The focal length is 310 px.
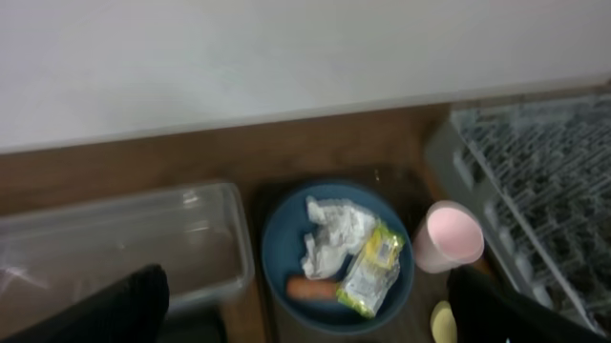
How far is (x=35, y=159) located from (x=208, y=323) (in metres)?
0.383

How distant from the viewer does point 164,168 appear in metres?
0.503

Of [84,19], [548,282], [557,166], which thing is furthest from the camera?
[557,166]

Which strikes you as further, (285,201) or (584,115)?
(584,115)

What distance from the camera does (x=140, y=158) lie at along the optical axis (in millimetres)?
507

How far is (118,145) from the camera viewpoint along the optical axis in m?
0.516

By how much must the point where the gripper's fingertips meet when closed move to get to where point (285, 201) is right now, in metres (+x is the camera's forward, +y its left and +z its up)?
(0.344, 0.030, -0.008)

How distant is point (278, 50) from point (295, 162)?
18.2 cm

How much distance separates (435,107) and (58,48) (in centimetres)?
64.0

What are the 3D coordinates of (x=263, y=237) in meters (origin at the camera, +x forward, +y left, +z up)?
(0.408, 0.058, -0.086)

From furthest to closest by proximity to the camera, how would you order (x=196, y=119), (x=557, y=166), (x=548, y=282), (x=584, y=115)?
(x=584, y=115) > (x=557, y=166) > (x=196, y=119) > (x=548, y=282)

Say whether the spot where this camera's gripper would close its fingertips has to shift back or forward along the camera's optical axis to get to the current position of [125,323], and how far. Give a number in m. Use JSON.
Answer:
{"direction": "back", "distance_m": 0.019}

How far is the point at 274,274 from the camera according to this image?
0.403m

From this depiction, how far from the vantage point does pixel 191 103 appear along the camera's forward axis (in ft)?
1.633

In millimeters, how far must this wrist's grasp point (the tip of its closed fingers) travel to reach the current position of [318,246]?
323

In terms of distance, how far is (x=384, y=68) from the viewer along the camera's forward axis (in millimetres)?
555

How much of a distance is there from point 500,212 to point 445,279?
124 millimetres

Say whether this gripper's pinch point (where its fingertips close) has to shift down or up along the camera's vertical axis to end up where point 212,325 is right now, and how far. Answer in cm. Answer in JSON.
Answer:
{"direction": "down", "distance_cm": 15.7}

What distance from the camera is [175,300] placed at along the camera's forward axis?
0.318 metres

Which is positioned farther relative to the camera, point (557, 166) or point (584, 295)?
point (557, 166)

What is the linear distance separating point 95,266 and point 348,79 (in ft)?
1.580

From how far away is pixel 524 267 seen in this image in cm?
41.1

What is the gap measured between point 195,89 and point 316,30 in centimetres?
20.4

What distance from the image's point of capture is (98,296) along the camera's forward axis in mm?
70

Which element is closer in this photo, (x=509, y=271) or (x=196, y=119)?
(x=509, y=271)

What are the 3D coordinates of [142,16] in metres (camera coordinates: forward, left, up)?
(0.370, 0.199, 0.187)

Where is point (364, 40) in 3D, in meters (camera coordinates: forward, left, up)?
(0.492, -0.090, 0.210)
